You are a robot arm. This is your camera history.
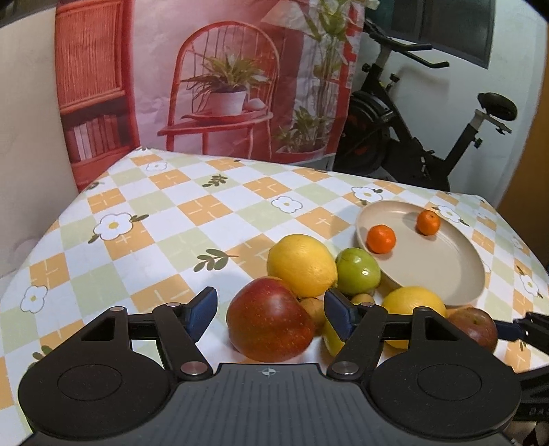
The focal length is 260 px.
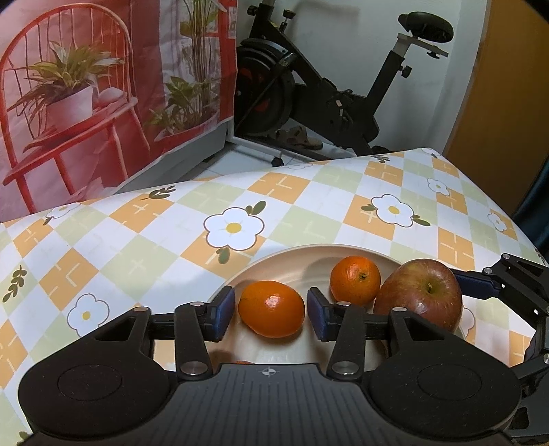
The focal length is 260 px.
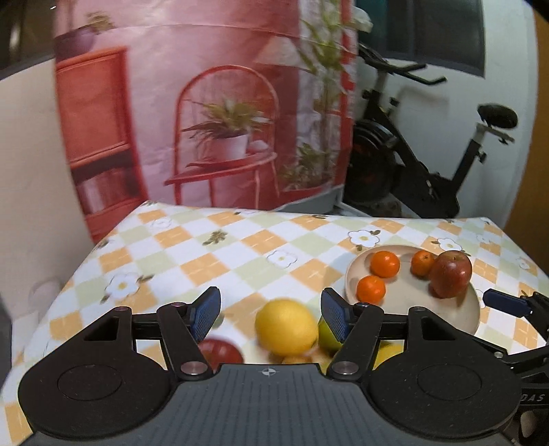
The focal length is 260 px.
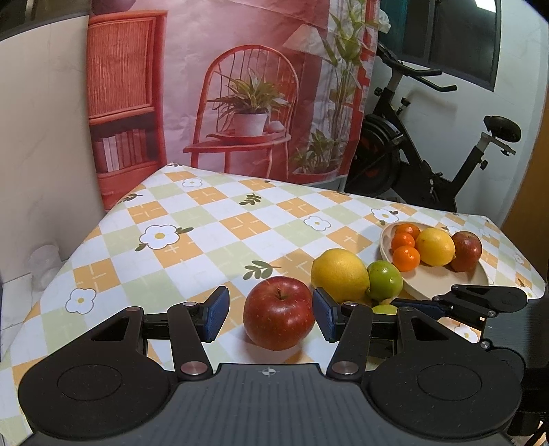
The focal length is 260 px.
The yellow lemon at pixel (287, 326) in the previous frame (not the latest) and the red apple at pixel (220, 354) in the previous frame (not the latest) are 2.6 inches apart.
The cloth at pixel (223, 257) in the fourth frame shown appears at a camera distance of 12.3 inches.
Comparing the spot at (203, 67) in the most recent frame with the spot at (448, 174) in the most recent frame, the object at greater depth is the spot at (448, 174) in the most recent frame.
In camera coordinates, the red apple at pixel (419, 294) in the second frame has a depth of 5.1 inches.
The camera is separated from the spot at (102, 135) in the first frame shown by 21.8 inches.
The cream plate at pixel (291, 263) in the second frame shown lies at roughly 7.5 inches from the camera.
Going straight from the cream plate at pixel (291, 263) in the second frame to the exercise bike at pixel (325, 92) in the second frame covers 33.9 inches.
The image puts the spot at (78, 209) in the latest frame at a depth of 32.4 inches.
